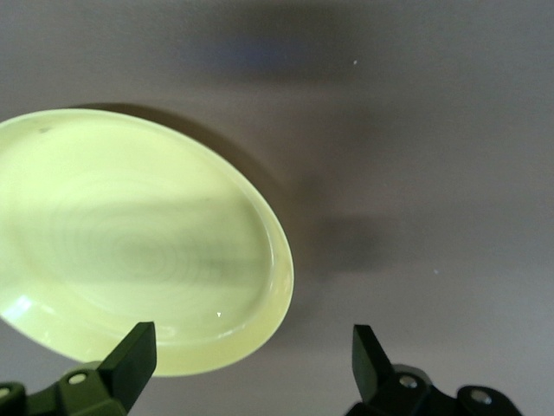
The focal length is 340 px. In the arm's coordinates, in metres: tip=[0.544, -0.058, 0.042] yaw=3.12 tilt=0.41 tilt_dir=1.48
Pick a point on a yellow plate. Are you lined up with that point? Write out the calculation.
Yellow plate: at (130, 225)
Where the gripper would land: (261, 277)
Offset right in the image ≈ -0.074 m
Offset up in the image ≈ 0.032 m
Image right, in the arm's axes = (cos(yaw), sin(yaw)) = (cos(3.12), sin(3.12)) = (-1.000, 0.022)
Image up, in the arm's axes = (-sin(yaw), cos(yaw)) = (-0.022, -1.000)
Move = offset right · image right + offset up · image up = -0.074 · (-1.000, 0.022) + 0.032 · (-0.022, -1.000) = (0.073, -0.034) m
New position = tip + move = (0.544, -0.058) + (0.073, -0.034) = (0.617, -0.092) m
Distance to move = √(0.073² + (-0.034)²) = 0.081 m
Lined up (within 0.02 m)? 0.081 ≥ 0.02, so no
